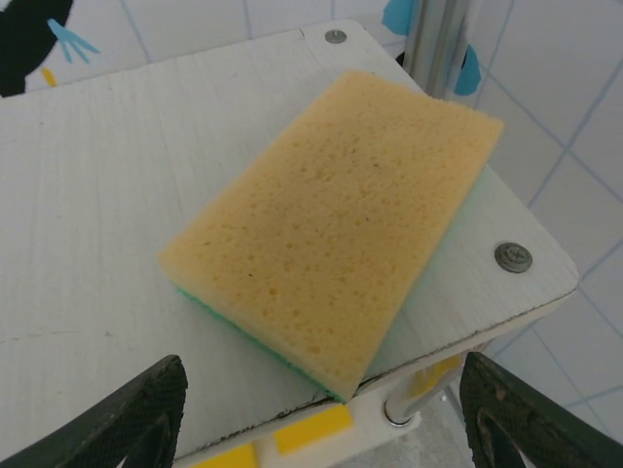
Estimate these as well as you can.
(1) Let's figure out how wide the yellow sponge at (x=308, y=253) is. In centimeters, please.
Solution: 6.9 centimeters
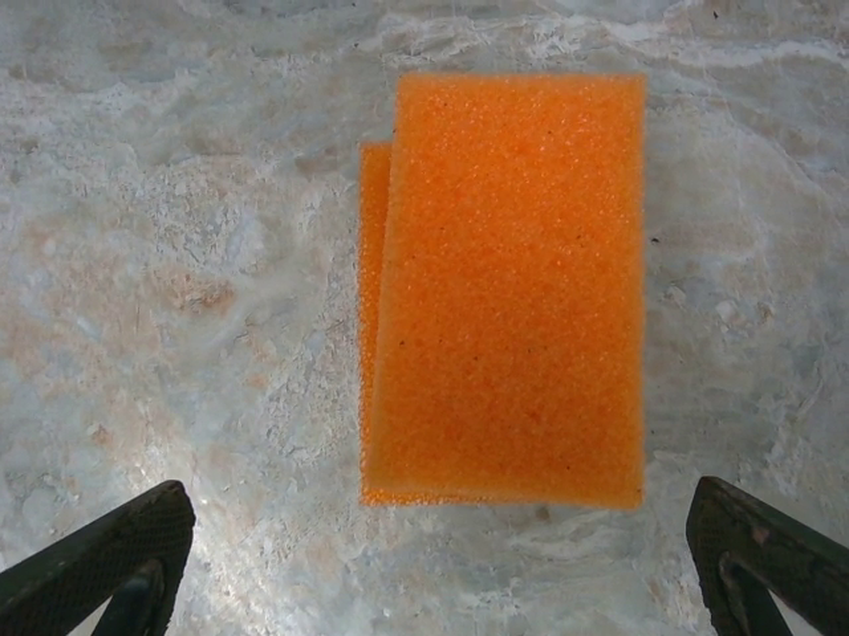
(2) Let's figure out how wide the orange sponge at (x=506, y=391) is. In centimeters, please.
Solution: 6.7 centimeters
